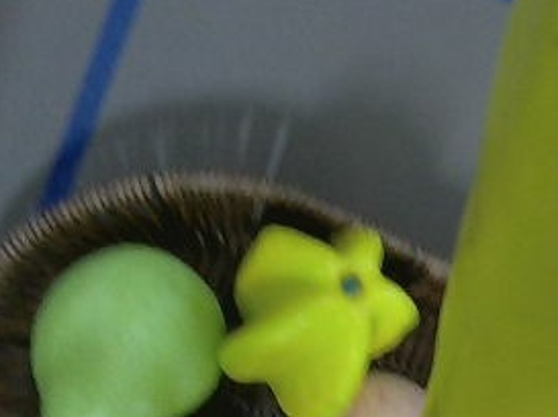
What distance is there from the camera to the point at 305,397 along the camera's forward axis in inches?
13.40

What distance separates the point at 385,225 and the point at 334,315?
3.81 inches

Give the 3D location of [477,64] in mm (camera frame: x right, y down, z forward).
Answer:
(81, -59, 383)

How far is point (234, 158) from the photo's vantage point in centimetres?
39.9

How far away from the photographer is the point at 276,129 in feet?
1.294

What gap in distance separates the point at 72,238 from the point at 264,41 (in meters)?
0.106

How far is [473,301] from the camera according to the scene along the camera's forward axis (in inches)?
4.45

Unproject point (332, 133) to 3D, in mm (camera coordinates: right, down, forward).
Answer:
(22, -31, 395)

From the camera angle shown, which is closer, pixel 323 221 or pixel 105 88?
pixel 323 221

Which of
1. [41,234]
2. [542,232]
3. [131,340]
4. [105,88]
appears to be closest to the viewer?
[542,232]

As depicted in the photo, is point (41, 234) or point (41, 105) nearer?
point (41, 234)

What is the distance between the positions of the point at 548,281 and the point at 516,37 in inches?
1.11

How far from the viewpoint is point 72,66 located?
0.386 meters

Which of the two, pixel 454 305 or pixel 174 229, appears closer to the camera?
pixel 454 305

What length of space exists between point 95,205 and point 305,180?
0.296ft

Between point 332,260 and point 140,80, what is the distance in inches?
4.77

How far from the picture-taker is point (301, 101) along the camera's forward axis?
390 mm

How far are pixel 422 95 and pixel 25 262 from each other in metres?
0.167

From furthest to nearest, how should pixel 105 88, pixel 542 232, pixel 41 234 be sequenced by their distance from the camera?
1. pixel 105 88
2. pixel 41 234
3. pixel 542 232

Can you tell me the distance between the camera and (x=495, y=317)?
0.360 ft

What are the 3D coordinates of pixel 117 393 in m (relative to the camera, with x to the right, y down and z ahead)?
(-0.055, 0.064, 0.335)

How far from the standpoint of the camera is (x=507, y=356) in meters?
0.110

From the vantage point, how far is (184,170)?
401 millimetres
